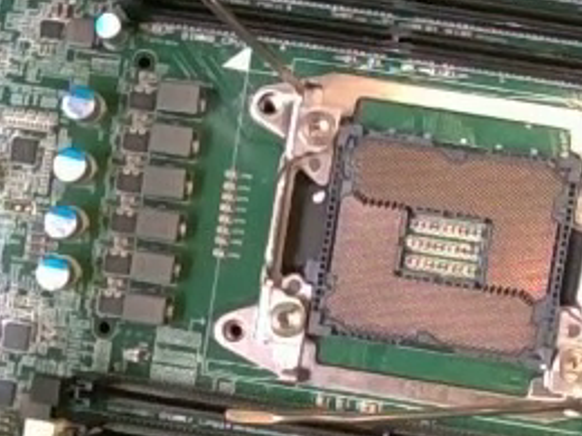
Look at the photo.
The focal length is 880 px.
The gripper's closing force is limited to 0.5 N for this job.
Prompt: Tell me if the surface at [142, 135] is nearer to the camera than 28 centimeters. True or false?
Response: true

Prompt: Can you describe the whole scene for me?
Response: This is a close view of a green circuit board with a large, empty processor socket in a metal frame on the right. To the left are a column of grey blocks and several round, silver-topped parts with blue markings. Long dark slots run along the top and bottom edges.

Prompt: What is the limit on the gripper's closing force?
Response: The closing force is limited to 0.5 N.

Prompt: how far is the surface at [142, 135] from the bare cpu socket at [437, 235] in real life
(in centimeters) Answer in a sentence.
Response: A string stretched from the bare cpu socket at [437, 235] to the surface at [142, 135] would measure 7.7 centimeters.

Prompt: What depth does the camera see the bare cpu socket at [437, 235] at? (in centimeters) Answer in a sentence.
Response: Along the camera's viewing axis, the bare cpu socket at [437, 235] is 21.5 centimeters out.

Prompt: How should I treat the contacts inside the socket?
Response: Avoid touching them; they bend easily.

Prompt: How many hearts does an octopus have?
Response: An octopus has three hearts.

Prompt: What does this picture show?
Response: It shows a close-up of a green computer motherboard with an open, empty CPU socket.

